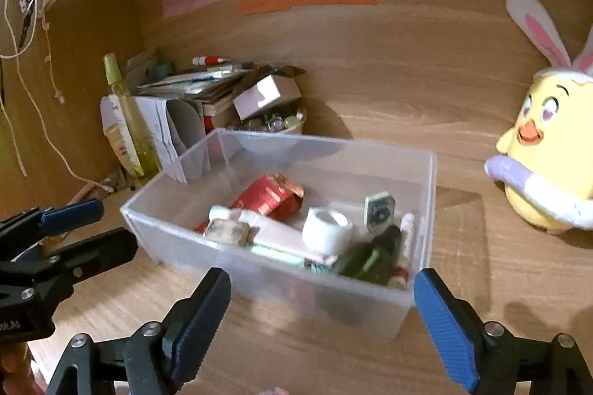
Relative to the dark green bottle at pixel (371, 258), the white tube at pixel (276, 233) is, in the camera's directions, 0.080 m to the left, 0.017 m up and 0.028 m forward.
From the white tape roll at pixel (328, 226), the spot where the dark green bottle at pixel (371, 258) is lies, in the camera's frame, 0.034 m to the right, 0.026 m down and 0.001 m forward.
